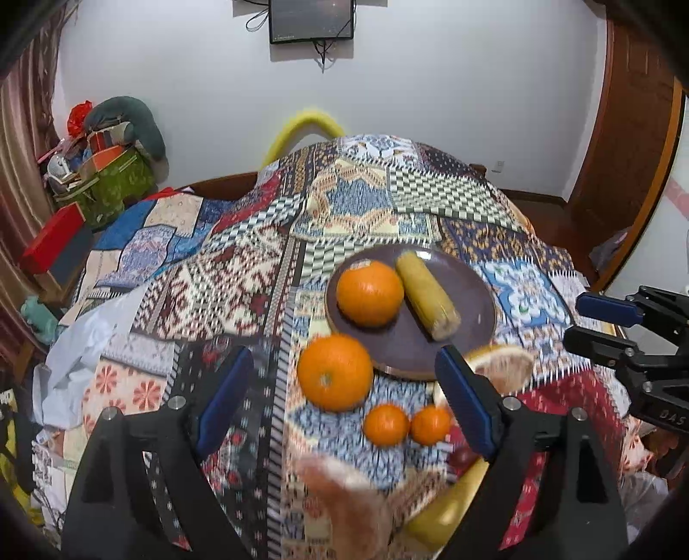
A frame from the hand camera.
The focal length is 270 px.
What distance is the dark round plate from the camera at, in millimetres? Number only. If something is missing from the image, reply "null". 273
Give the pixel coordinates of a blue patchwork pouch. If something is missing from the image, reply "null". null
